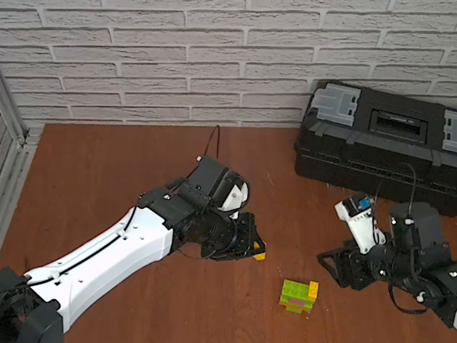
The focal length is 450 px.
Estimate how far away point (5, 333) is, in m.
0.483
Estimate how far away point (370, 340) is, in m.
0.888
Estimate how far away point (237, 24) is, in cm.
102.3
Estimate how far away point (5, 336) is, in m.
0.480
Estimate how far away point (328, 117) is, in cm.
102.1
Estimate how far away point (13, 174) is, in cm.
118.7
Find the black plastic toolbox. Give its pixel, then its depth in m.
(348, 134), 0.998 m
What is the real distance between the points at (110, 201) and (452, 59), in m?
0.890
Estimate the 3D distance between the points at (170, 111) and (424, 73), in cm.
64.8
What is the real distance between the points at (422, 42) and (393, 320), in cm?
63.3
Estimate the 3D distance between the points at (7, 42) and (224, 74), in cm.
51.4
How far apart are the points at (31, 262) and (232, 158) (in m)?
0.543
